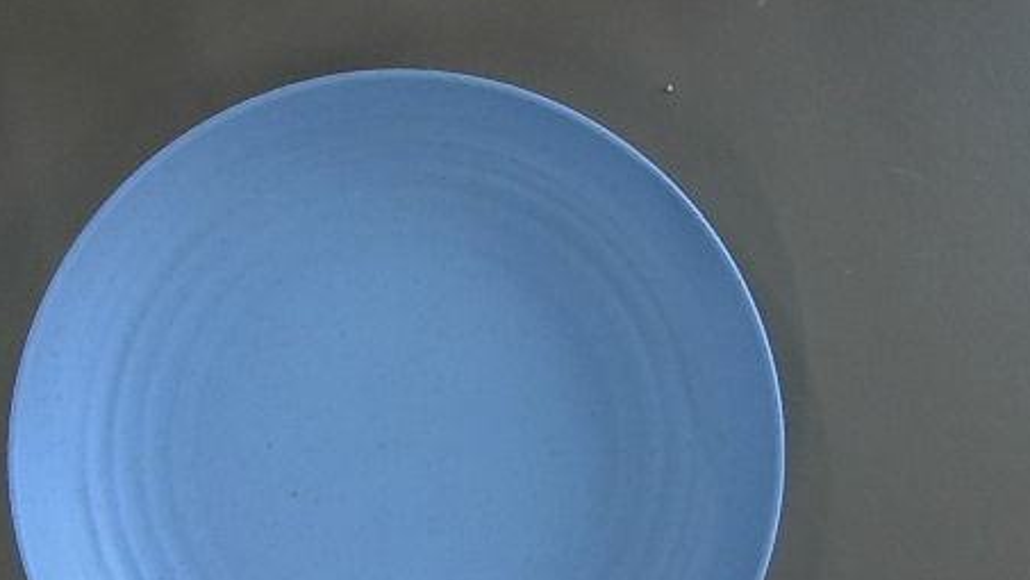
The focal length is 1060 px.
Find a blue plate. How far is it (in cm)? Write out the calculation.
Pixel: (399, 456)
Opposite edges: (10, 456), (783, 456)
Size in pixels = 783 - 10 = 773 px
True size ≈ 23.0 cm
Distance from the camera = focal length × true size / size in pixels = 1060 × 23.0 / 773 = 31.5 cm
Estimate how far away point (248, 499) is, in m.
0.329
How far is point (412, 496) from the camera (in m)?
0.332
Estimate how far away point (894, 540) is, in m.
0.345
